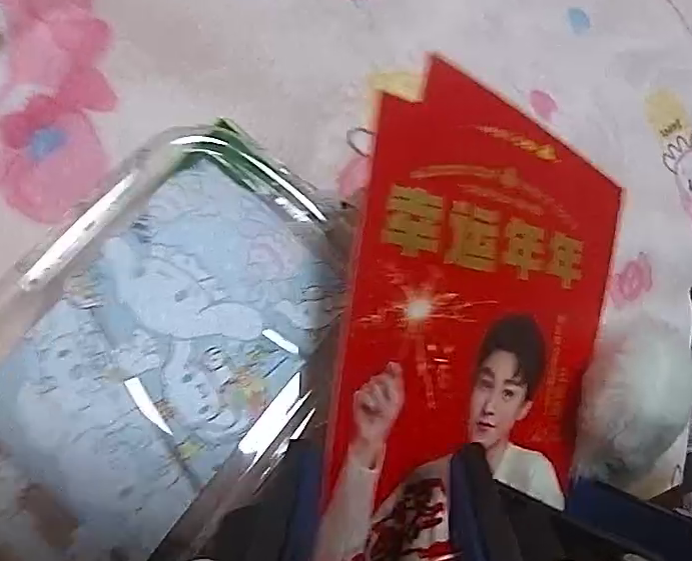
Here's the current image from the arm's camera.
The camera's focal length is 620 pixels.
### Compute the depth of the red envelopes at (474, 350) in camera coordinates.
Approx. 14.0 centimetres.

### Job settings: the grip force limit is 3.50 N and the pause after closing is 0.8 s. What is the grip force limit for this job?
The grip force limit is 3.50 N.

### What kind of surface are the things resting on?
A pale cloth with a colourful cartoon and flower print

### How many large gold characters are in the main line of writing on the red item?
Four

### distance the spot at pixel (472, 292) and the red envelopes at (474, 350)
Approx. 1.4 centimetres.

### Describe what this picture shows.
A red printed card or envelope with gold Chinese writing and a picture of a man is near the dark gripper jaws, with a clear plastic case over a pale blue cartoon print to its left and a fluffy whitish ball to its right.

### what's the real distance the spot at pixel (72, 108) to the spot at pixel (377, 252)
Approx. 9.3 centimetres.

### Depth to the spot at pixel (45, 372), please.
Approx. 11.6 centimetres.

